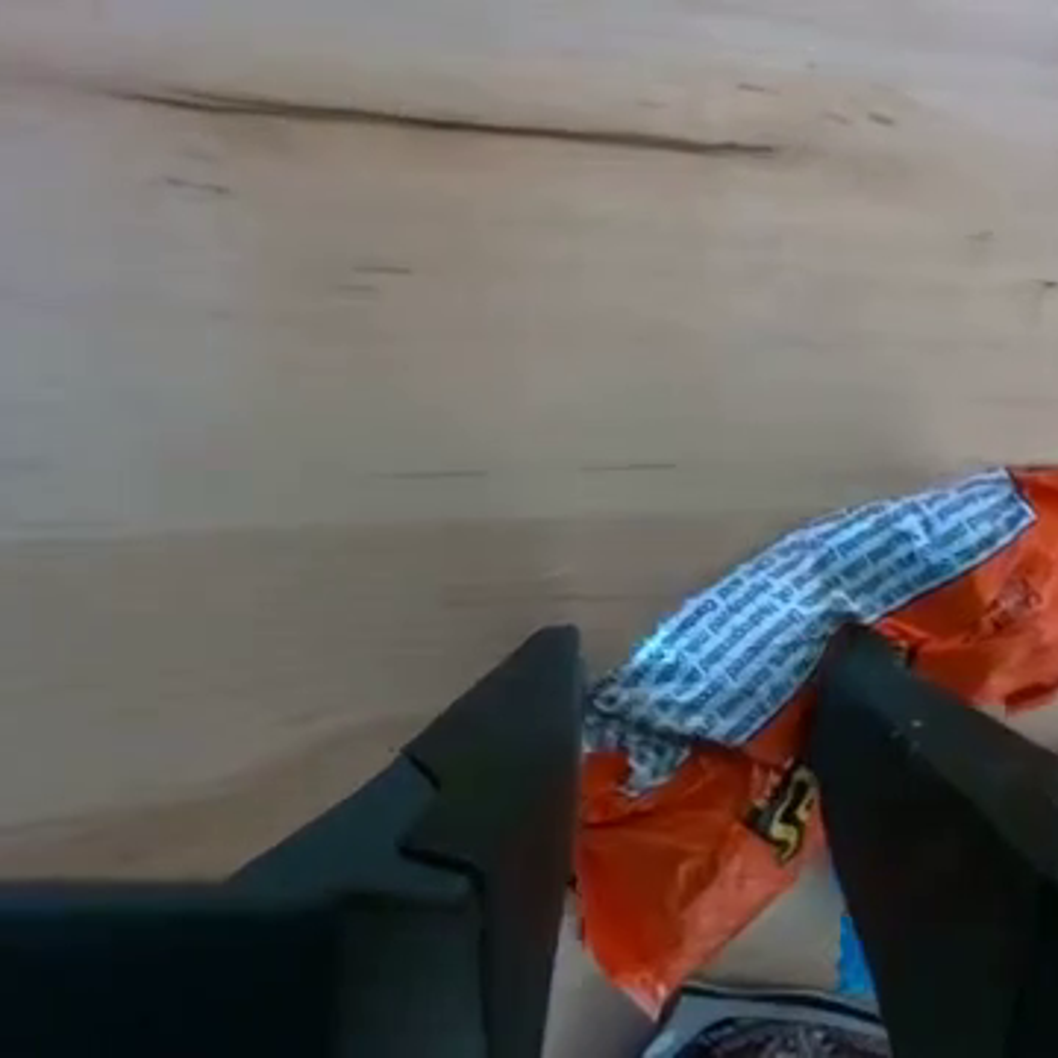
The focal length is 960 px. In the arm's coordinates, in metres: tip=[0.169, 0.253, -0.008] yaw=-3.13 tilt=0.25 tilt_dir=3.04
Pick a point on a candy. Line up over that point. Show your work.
Candy: pixel (953, 624)
Where the gripper would land: (716, 686)
Offset right in the image ~ 0.021 m
Offset up in the image ~ 0.012 m
Image right, in the arm's axes = (cos(yaw), sin(yaw)) = (cos(-3.13), sin(-3.13)) = (-1.000, -0.012)
Image up, in the arm's axes = (-sin(yaw), cos(yaw)) = (0.012, -1.000)
Move = offset right * image right + offset up * image up = 0.021 * (-1.000, -0.012) + 0.012 * (0.012, -1.000) = (-0.021, -0.012) m
Goal = tip + move = (0.169, 0.253) + (-0.021, -0.012) = (0.148, 0.241) m
Length of the move = sqrt((-0.021)**2 + (-0.012)**2) = 0.024 m
Lined up to begin with (within 0.02 m)? 0.024 >= 0.02, so no
